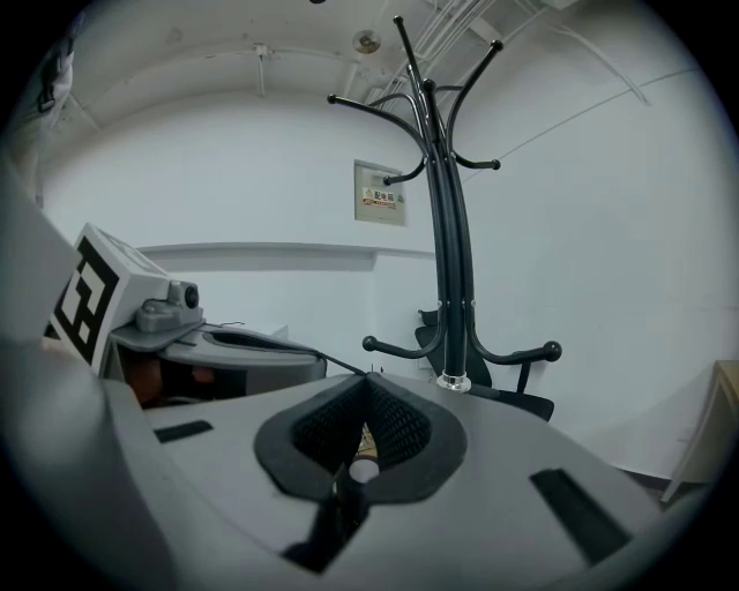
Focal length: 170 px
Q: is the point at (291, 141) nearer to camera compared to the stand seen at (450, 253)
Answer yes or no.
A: no
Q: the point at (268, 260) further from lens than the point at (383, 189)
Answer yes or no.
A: no
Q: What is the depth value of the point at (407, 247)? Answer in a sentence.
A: The camera sees the point at (407, 247) at a depth of 1.343 metres.
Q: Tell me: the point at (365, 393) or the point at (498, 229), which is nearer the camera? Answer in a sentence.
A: The nearer to the camera, of the point at (365, 393) and the point at (498, 229), is the point at (365, 393).
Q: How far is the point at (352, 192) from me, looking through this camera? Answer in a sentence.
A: The point at (352, 192) lies at roughly 1.212 metres from the camera.
